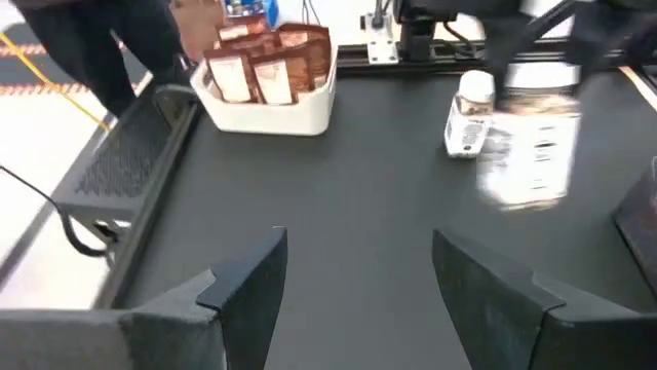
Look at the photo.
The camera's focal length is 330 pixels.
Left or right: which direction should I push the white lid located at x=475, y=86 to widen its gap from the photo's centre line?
right
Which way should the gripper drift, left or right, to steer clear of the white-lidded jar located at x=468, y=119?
left
